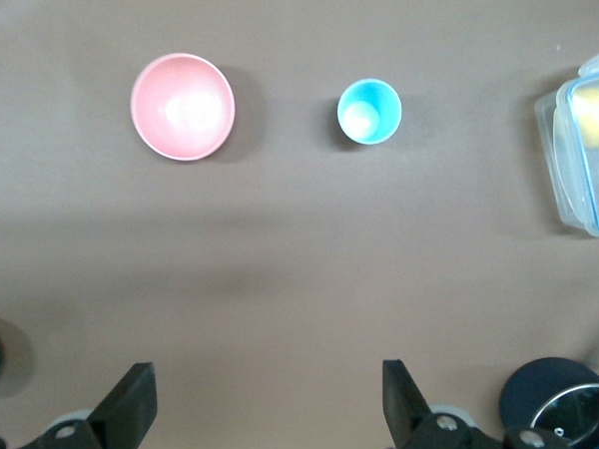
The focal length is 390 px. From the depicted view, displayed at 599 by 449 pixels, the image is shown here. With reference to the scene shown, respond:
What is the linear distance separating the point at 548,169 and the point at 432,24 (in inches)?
10.34

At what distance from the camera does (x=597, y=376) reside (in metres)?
0.553

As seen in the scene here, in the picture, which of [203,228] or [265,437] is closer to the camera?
[203,228]

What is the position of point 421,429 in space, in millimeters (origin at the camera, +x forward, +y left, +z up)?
(105, -33, -56)

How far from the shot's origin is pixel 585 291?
0.574 metres

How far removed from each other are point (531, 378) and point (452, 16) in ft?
1.741

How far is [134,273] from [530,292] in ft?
1.962

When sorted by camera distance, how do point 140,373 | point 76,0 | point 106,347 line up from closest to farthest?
point 140,373 < point 76,0 < point 106,347

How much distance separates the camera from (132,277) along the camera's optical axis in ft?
1.922

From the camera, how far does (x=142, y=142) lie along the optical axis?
21.98 inches

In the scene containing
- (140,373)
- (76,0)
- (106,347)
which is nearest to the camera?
(140,373)

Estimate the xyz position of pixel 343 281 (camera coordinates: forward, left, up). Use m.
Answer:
(0.579, -0.066, -0.086)

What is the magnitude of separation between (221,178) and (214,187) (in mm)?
17

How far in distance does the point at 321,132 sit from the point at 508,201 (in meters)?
0.288

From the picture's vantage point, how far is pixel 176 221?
57.3 centimetres

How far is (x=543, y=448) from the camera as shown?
3.61 inches

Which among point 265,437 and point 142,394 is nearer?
point 142,394

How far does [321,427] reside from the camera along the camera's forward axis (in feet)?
2.008

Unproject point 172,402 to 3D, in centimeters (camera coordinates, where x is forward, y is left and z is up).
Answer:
(61.2, 20.4, -28.5)

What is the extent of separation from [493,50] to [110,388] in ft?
2.514

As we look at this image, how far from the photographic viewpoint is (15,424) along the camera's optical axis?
0.622 m

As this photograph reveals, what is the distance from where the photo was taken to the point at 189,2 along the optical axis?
1.741ft
